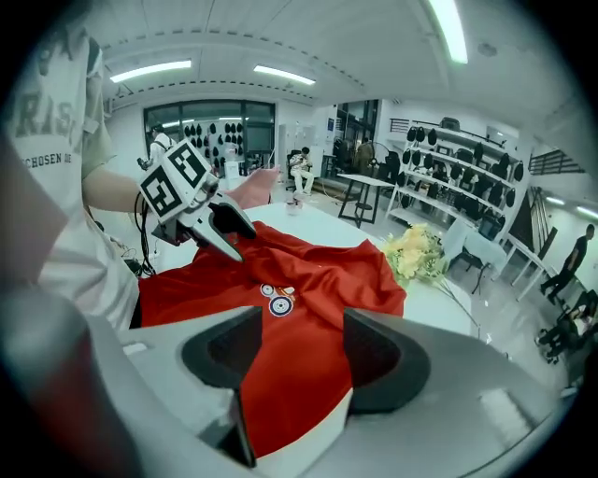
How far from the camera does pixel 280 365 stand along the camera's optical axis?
0.492 ft

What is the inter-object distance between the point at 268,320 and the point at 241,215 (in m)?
0.19

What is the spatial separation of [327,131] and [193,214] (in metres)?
5.83

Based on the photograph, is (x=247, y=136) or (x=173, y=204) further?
(x=247, y=136)

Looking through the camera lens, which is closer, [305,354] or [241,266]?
[305,354]

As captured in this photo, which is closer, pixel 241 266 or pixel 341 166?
pixel 241 266

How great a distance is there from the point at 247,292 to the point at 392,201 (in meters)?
3.02

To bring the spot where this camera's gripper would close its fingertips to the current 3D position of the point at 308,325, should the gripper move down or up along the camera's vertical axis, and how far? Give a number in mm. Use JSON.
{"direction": "down", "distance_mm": 79}

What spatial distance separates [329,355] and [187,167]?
1.029 ft

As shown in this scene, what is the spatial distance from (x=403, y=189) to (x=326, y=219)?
8.556ft

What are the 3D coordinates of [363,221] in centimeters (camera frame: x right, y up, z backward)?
(116.2, 32.4, -240.3)

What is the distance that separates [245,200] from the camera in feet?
5.13

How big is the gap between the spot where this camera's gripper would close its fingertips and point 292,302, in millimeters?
144

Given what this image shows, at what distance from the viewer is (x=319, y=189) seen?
153.65 inches

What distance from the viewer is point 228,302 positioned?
222 millimetres

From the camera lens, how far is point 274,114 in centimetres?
340.8

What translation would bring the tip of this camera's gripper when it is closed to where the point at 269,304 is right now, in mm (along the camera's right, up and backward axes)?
(-43, -60, -124)

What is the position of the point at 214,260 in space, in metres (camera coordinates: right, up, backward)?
(-0.173, -0.044, -0.266)

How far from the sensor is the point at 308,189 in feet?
11.52

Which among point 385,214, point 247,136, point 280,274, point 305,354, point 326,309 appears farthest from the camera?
point 247,136

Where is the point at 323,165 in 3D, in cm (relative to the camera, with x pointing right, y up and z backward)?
(92.8, 270.8, -478.1)

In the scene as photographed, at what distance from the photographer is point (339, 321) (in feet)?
0.62

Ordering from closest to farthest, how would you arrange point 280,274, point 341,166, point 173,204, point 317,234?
point 173,204
point 280,274
point 317,234
point 341,166

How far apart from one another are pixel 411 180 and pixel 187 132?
5.69 m

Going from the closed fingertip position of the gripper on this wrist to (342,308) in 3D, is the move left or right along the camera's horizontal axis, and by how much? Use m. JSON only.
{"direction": "right", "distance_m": 0.078}

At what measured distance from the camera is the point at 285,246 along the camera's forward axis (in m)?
0.34

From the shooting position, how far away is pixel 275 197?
3241 millimetres
